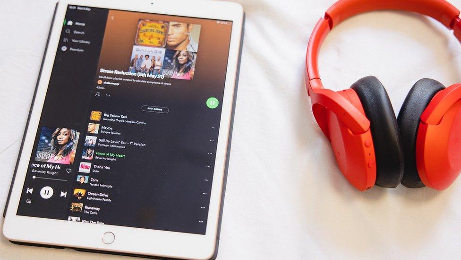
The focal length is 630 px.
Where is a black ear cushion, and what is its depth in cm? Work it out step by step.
Position in the image: (381, 130)
Edges: (369, 76), (396, 186)
Size in the image = √((396 − 369)² + (186 − 76)²) = 113 px
True size ≈ 9.1 cm
Depth = focal length × true size ÷ size in the image = 630 × 9.1 ÷ 113 = 50.7 cm
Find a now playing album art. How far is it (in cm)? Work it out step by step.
Position in the image: (57, 145)
Edges: (35, 154), (78, 138)
Size in the image = √((78 − 35)² + (154 − 138)²) = 46 px
True size ≈ 4.0 cm
Depth = focal length × true size ÷ size in the image = 630 × 4.0 ÷ 46 = 54.8 cm
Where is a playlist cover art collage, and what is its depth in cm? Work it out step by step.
Position in the image: (165, 49)
Edges: (132, 50), (197, 48)
Size in the image = √((197 − 132)² + (50 − 48)²) = 65 px
True size ≈ 6.0 cm
Depth = focal length × true size ÷ size in the image = 630 × 6.0 ÷ 65 = 58.2 cm
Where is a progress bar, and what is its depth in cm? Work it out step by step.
Position in the image: (49, 178)
Edges: (32, 176), (66, 180)
Size in the image = √((66 − 32)² + (180 − 176)²) = 34 px
True size ≈ 3.0 cm
Depth = focal length × true size ÷ size in the image = 630 × 3.0 ÷ 34 = 55.6 cm
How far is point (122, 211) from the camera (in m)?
0.541
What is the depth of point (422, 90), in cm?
52.3
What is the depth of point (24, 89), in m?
0.589
